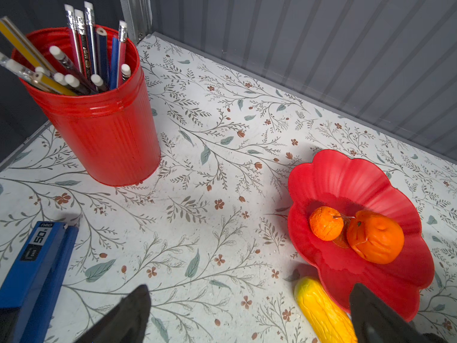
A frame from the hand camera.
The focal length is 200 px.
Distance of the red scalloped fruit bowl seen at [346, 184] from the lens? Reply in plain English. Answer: In this image, the depth of the red scalloped fruit bowl is roughly 0.390 m.
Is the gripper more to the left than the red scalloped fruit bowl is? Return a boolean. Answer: true
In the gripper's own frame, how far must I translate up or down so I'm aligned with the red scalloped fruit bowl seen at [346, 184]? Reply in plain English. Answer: The TCP, moving up or down in the end effector's frame to center on the red scalloped fruit bowl seen at [346, 184], needs to go 0.094 m down.
